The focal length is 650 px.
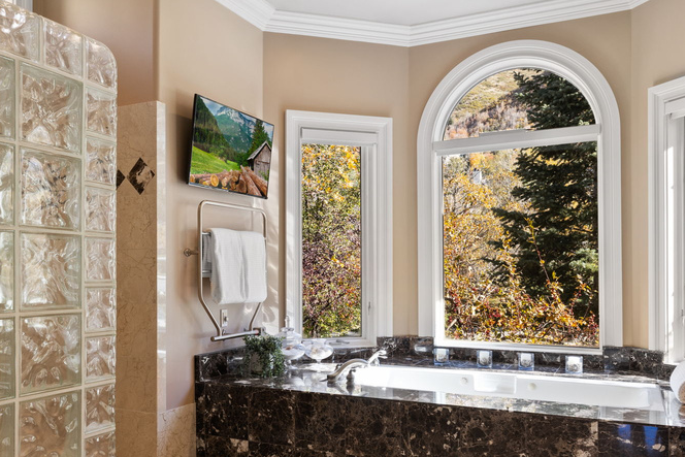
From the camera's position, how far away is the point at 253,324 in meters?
3.90

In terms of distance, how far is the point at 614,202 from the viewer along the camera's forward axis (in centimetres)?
393

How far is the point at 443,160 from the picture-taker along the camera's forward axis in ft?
14.5

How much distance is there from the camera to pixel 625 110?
3955mm

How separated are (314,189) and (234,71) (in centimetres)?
91

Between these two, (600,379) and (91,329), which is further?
(600,379)

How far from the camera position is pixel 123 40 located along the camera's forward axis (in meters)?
3.39

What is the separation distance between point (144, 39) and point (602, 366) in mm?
3114

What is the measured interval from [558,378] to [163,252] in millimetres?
2272

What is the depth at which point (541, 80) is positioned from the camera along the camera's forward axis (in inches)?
166

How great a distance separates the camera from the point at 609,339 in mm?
3880

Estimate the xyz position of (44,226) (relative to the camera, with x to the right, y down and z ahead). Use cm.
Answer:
(-101, -1, 216)

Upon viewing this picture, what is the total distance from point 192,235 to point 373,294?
4.56ft

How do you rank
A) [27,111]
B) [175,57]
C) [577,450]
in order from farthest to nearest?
1. [175,57]
2. [577,450]
3. [27,111]

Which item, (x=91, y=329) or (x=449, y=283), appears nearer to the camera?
(x=91, y=329)

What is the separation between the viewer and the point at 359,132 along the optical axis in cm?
439

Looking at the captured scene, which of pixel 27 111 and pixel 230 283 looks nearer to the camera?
pixel 27 111

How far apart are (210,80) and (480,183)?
1.83 m

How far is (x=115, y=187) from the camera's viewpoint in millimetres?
2455

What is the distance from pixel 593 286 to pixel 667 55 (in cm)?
135

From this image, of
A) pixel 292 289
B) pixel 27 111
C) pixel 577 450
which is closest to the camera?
pixel 27 111

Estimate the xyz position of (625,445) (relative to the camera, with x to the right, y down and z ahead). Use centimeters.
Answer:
(109, 84, 255)

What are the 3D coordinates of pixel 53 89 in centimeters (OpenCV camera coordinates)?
(-100, -48, 223)
